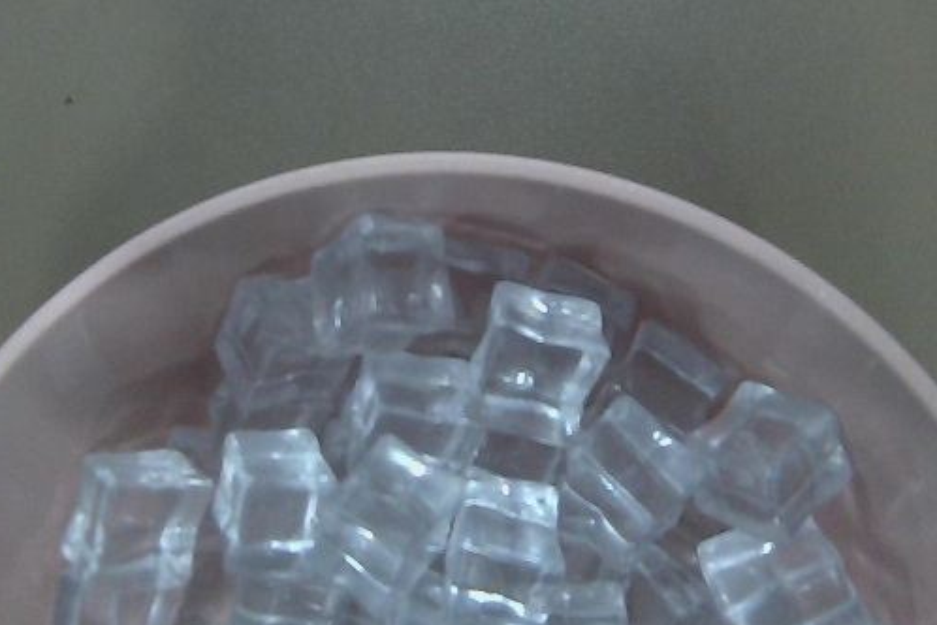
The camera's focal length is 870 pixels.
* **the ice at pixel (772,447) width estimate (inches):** 1.2
